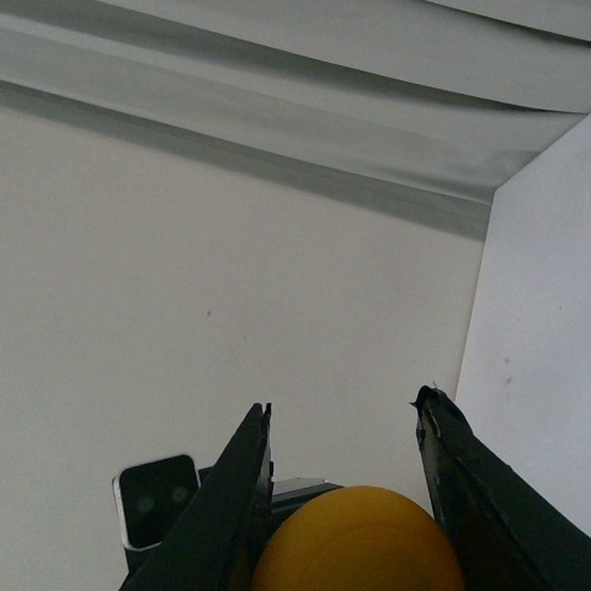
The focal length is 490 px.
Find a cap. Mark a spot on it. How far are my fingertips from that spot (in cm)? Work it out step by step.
Where the fingertips would meet: pixel (322, 411), depth ≈ 10.0 cm
Cap: pixel (357, 542), depth ≈ 7.2 cm
Forward = object depth - fingertip depth = 7.2 - 10.0 = -2.8 cm
Right of the fingertips ≈ 0.3 cm
Down from the fingertips ≈ 1.3 cm
Straight-line distance = √(forward² + right² + down²) = √((-2.8)² + 0.3² + 1.3²) = 3.1 cm
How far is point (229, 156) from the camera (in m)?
0.828
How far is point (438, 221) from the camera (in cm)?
82.8
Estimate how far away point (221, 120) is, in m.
0.758
